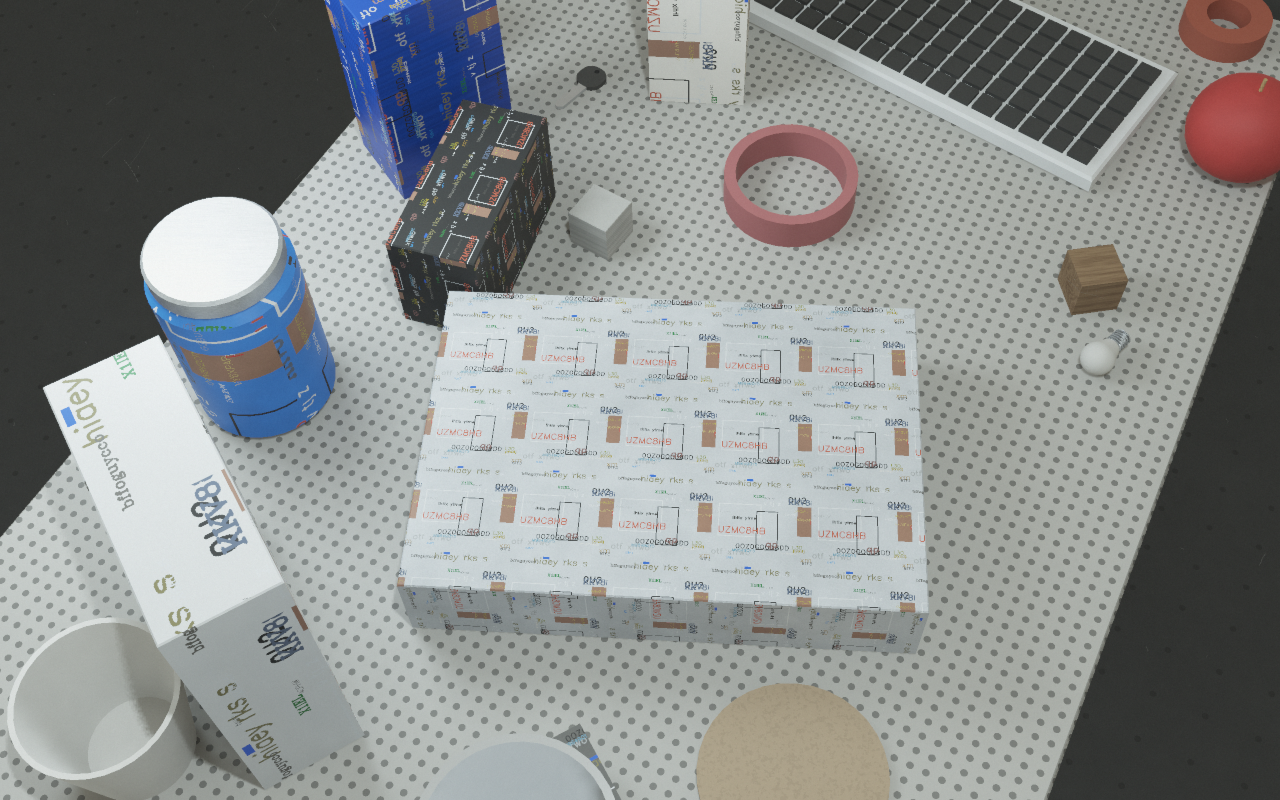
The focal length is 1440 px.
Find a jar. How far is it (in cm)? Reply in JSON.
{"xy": [238, 315], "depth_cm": 80.6}
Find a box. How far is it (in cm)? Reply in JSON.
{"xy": [473, 210], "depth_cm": 90.2}
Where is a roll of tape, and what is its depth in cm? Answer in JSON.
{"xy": [1221, 38], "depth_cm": 105.2}
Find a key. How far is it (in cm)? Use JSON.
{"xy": [584, 84], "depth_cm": 106.5}
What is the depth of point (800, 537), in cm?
79.5
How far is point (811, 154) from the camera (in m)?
1.018
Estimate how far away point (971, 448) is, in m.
0.888
